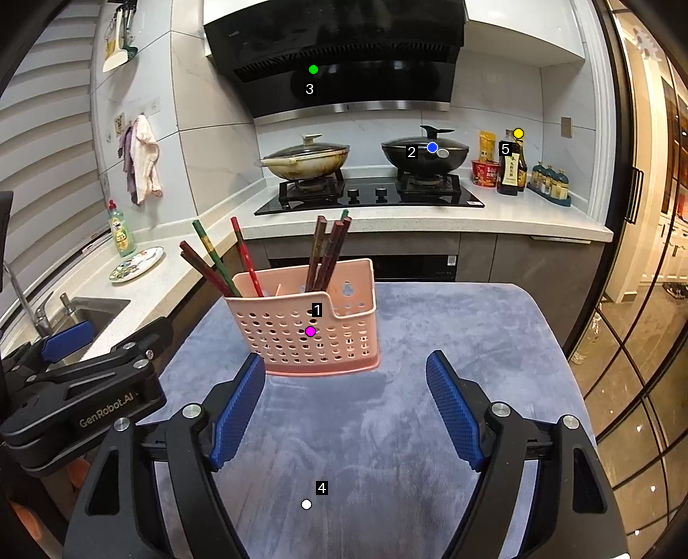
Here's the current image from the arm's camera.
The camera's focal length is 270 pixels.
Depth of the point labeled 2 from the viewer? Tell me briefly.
It's 0.710 m away.
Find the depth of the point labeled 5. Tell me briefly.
The camera is 0.793 m from the point labeled 5.
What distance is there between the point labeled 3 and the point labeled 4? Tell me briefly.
It comes to 1.240 m.
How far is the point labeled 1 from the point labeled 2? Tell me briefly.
Around 0.699 m.
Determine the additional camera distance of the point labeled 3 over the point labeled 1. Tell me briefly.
Roughly 0.465 m.
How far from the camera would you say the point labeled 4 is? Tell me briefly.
0.213 m from the camera.
